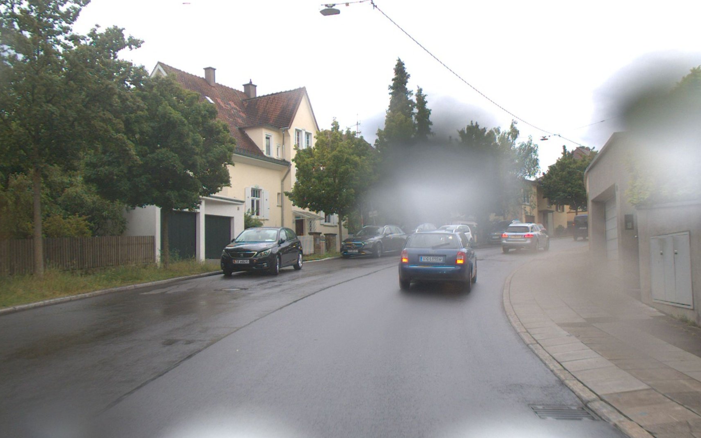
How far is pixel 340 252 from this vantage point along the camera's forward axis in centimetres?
3407

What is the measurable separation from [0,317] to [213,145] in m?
10.4

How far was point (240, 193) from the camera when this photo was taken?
122 ft

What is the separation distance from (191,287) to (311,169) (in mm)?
17149

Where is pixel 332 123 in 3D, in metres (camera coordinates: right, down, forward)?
(-0.94, -4.71, 34.32)

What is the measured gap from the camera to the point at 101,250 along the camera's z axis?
23075 mm

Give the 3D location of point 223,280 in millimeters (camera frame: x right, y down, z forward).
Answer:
(-3800, 1748, 19938)

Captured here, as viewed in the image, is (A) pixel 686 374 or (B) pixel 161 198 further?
(B) pixel 161 198

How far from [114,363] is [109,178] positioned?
40.9 ft

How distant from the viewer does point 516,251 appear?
34461mm

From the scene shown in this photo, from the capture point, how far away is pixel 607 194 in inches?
647

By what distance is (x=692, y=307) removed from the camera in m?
9.62

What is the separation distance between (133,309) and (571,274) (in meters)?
12.2

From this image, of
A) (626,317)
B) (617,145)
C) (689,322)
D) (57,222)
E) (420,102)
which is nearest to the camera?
(689,322)

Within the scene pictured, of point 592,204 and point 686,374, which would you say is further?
point 592,204

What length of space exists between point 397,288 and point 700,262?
8071 mm

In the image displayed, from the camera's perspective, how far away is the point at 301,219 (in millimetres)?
40870

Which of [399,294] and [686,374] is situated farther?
[399,294]

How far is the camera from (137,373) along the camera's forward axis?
6.97m

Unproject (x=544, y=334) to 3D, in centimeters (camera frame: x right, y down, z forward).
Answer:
(277, 158, 943)

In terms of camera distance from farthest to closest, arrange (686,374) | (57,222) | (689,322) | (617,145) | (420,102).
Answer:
(420,102) > (57,222) > (617,145) > (689,322) > (686,374)

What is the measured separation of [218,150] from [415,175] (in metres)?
21.0

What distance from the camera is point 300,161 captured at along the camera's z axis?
33.7 m
